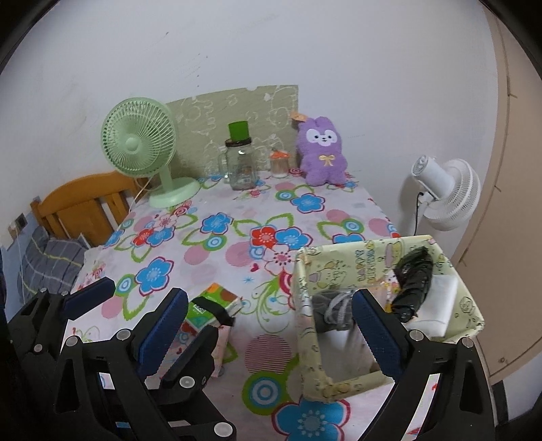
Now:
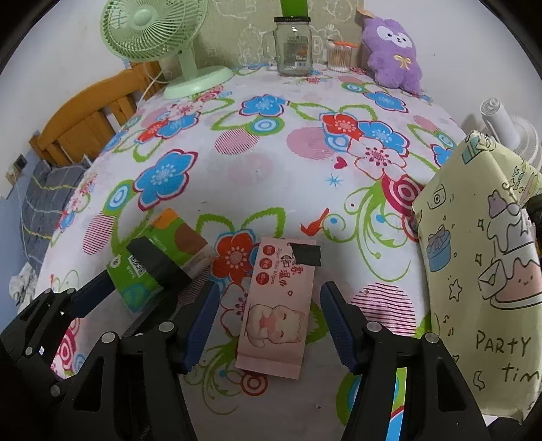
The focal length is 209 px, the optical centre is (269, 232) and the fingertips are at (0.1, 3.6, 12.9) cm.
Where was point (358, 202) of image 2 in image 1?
[260, 291]
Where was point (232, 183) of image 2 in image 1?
[193, 282]
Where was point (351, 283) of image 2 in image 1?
[250, 334]
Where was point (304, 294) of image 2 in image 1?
[223, 338]
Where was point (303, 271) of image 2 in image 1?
[223, 328]
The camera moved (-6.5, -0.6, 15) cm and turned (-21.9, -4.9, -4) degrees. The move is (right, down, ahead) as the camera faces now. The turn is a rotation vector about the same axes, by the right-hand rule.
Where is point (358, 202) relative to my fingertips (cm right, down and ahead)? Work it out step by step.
Match in image 1: (260, 291)
Lens distortion: too large to triangulate
Estimated depth ~ 16.7 cm
Right of the camera ~ 7.6 cm
Down from the camera ~ -2.6 cm
From the fingertips = (right, down, depth) - fingertips = (7.6, -2.6, 16.7) - (0.1, 3.6, 12.9) = (7.5, -6.2, 3.8) cm
Between the fingers? no
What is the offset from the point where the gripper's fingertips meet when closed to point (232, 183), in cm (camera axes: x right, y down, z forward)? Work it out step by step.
Match in image 1: (193, 282)
Lens distortion: too large to triangulate
Estimated depth ~ 19.1 cm
Right of the camera = (x - centre x) * depth / focal length = (232 - 269) * 19.1 / 209 = -3.4 cm
Down from the camera = (y - centre y) * depth / focal length = (183 - 232) * 19.1 / 209 = -4.5 cm
From the fingertips = (right, down, depth) - fingertips = (-3.4, -4.5, 19.1) - (0.1, 3.6, 12.9) = (-3.5, -8.1, 6.2) cm
Between the fingers? no
